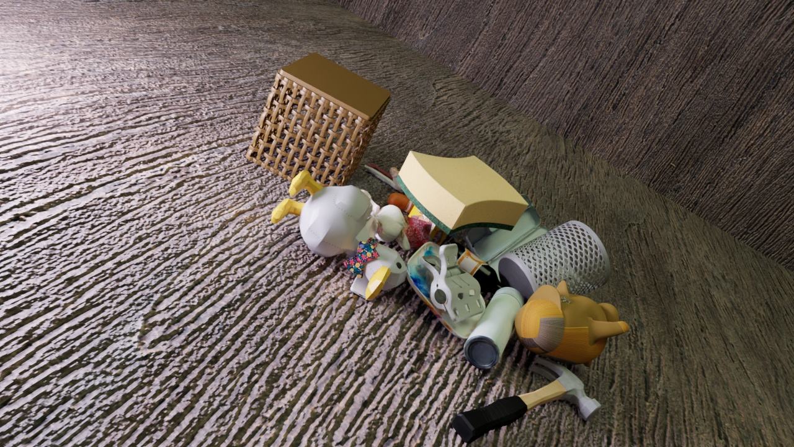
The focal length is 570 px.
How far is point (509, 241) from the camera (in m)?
1.31
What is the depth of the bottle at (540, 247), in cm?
138.6
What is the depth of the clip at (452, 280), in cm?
107.0
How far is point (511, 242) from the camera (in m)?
1.38
